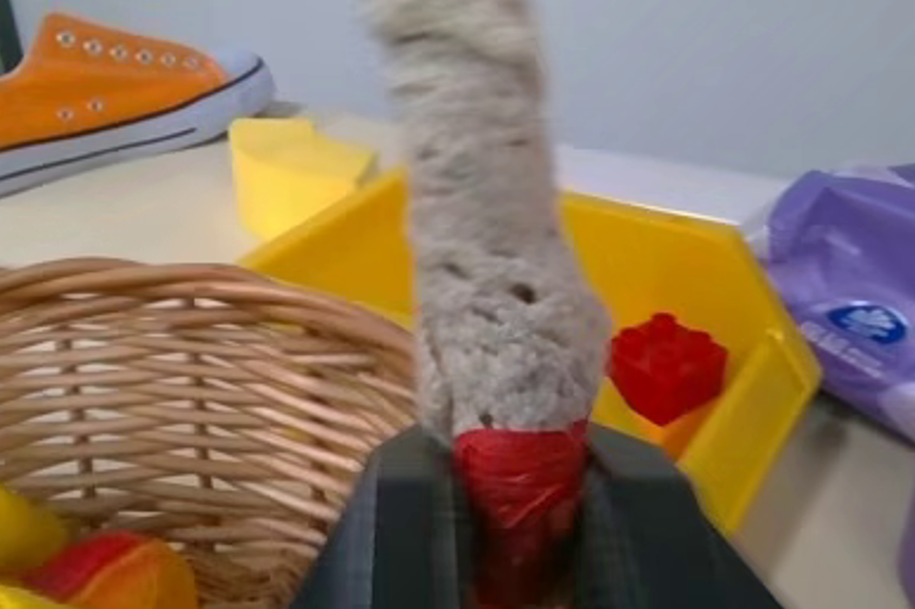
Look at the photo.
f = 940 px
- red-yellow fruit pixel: (126, 586)
